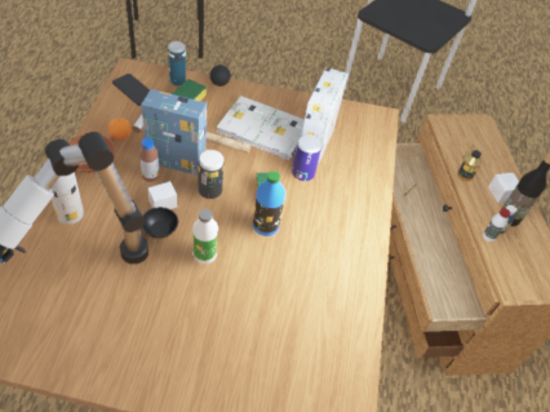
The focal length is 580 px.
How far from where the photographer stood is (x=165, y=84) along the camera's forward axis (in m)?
1.824

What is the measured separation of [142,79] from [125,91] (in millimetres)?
83

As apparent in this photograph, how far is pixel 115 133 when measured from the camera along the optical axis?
161.1 cm

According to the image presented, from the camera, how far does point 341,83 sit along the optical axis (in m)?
1.572

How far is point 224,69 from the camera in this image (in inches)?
70.83

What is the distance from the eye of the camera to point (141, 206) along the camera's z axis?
4.944 ft

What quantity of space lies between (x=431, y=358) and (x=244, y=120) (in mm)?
1218

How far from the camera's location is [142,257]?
138.1 centimetres

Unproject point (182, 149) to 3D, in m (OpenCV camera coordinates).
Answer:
(-0.245, -0.151, 1.529)

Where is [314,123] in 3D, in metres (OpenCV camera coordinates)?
(0.103, -0.219, 1.555)

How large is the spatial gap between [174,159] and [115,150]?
0.627 feet

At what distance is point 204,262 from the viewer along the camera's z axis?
1.411 meters

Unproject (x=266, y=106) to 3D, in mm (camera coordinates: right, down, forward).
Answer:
(-26, -303, 1776)

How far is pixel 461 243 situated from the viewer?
207.4cm

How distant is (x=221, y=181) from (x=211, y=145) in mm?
203

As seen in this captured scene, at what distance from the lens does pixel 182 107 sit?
4.764ft

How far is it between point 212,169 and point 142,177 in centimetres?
23.2

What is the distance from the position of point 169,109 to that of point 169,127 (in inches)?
2.13
